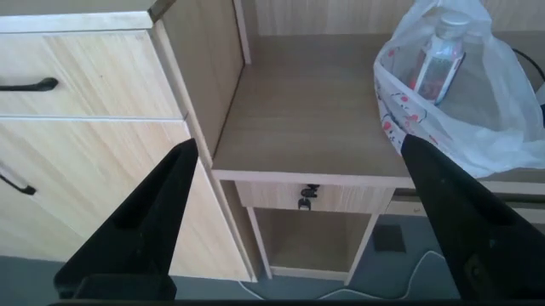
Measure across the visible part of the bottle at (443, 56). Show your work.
Physical size ≈ 5.2 cm
Edge pixels: (424, 46), (459, 64)
Apparent size = √((459 - 424)² + (64 - 46)²) = 39 px
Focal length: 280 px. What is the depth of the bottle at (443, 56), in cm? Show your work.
Distance = focal length · physical size / apparent size = 280 · 5.2 / 39 = 37.3 cm
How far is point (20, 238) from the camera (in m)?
0.826
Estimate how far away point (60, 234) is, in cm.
75.7
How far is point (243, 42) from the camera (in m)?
0.598
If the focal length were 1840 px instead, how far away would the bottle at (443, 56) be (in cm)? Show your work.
Distance = focal length · physical size / apparent size = 1840 · 5.2 / 39 = 245.3 cm
